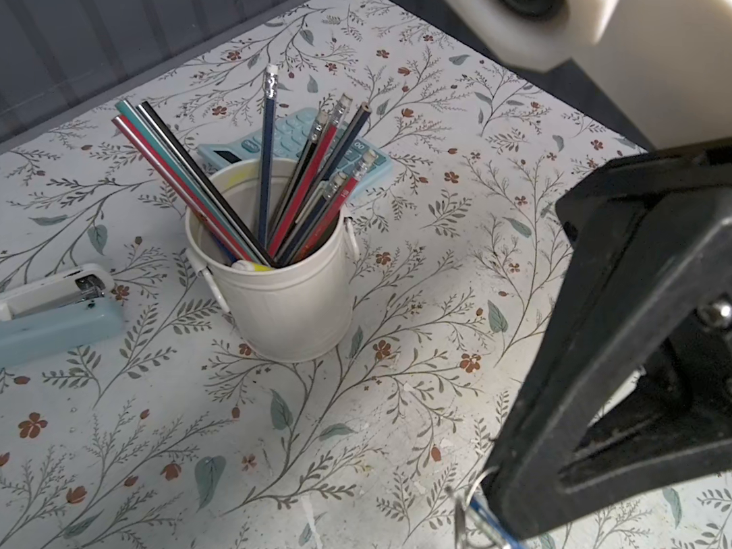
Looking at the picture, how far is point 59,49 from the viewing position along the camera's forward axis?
21.57 inches

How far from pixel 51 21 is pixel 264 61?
7.45 inches

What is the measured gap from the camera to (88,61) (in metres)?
0.57

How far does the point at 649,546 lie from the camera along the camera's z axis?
0.932 feet

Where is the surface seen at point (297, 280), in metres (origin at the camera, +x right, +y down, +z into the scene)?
(-0.039, 0.005, 0.304)

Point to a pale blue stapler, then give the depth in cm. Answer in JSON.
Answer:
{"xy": [27, 324], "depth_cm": 37.7}

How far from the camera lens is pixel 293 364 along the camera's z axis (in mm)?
382

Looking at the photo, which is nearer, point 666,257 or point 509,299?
point 666,257

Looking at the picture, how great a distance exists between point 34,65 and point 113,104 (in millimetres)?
64

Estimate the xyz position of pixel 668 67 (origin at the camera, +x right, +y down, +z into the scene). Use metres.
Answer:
(0.067, -0.043, 0.093)

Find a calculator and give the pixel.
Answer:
(301, 135)

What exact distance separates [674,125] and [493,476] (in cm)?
9.6

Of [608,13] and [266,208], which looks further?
[266,208]

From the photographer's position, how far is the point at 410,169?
50.5cm

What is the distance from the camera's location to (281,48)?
619 millimetres

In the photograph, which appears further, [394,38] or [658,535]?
[394,38]

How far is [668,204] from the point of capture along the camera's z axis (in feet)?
0.30

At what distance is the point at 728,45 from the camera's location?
0.08 m

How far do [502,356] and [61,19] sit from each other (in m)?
0.52
